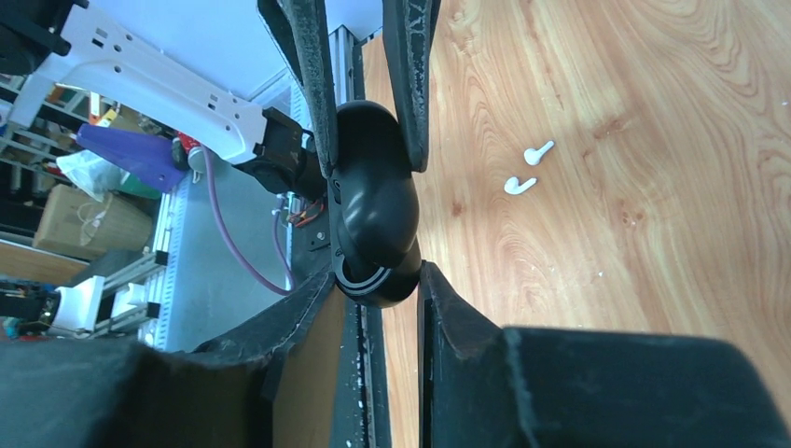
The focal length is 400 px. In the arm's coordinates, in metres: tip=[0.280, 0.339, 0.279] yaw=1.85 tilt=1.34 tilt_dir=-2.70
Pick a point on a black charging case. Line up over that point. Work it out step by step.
Black charging case: pixel (372, 201)
Spot straight below the gripper: (554, 342)
Offset right in the picture ~ 0.027 m (measured parallel to the ground, though from here the point appears left of the landing spot)
Offset up in the picture ~ 0.006 m
Picture right, in the arm's axes = (cos(yaw), sin(yaw)) = (cos(1.85), sin(1.85)) = (-0.276, 0.961)
Picture up, in the arm's axes = (-sin(yaw), cos(yaw)) = (-0.961, -0.276)
Move = offset right * picture right + offset up * picture up = 0.027 * (-0.276, 0.961) + 0.006 * (-0.961, -0.276) = (-0.013, 0.024) m
New position = tip + move = (0.280, 0.339) + (-0.013, 0.024) = (0.267, 0.363) m
Distance to move = sqrt((-0.013)**2 + 0.024**2) = 0.027 m
Already lined up (within 0.02 m)? 0.027 >= 0.02, so no
